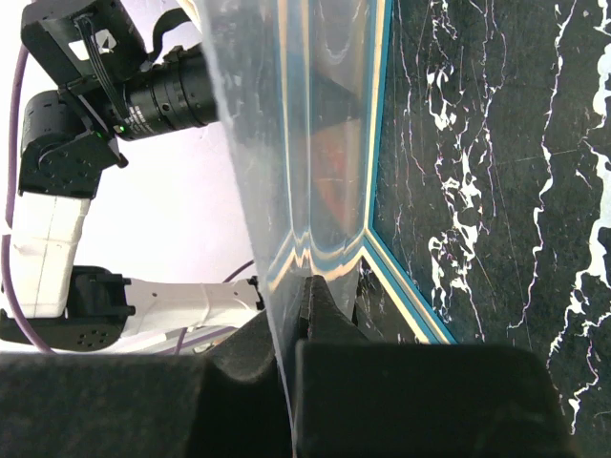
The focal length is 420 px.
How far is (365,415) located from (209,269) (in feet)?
3.216

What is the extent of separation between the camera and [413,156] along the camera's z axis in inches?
13.13

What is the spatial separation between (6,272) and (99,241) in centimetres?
46.5

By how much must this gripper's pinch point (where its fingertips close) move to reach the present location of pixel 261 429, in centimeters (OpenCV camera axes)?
(-0.5, 0.8, -9.4)

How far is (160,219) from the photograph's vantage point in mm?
880

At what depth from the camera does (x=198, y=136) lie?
821 millimetres

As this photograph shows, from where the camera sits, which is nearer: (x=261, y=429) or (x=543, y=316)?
(x=261, y=429)

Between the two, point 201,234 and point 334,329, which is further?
point 201,234

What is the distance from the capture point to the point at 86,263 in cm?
86.9

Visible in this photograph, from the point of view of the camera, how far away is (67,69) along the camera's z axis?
1.032 feet

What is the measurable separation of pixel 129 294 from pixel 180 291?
2.83 inches

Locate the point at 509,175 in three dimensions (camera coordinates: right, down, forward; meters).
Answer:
(0.120, -0.032, 0.237)

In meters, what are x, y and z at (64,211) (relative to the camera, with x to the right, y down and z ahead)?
(-0.221, -0.016, 0.389)

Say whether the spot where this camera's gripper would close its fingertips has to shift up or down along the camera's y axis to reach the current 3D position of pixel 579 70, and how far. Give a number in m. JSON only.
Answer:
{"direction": "up", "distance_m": 0.090}

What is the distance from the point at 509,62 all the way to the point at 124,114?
0.942 feet

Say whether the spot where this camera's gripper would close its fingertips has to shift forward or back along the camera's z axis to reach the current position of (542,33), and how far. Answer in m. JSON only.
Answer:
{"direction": "forward", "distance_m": 0.041}

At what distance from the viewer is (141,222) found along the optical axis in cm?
86.8

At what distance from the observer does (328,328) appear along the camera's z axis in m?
0.091

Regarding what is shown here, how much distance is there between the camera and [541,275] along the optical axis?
236 millimetres

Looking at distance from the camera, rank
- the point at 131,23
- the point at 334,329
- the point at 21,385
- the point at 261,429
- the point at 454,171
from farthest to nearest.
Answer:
the point at 131,23
the point at 454,171
the point at 334,329
the point at 261,429
the point at 21,385

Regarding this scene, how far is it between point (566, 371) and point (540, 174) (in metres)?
0.121

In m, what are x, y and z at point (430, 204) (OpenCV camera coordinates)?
(0.101, -0.020, 0.331)

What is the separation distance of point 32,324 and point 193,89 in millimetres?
321

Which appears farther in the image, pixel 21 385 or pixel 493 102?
pixel 493 102

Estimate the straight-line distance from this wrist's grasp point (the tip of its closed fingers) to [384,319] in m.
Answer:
0.385

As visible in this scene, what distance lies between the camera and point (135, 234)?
2.872 ft

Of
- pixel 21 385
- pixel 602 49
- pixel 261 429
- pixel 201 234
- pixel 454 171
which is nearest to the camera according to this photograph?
pixel 21 385
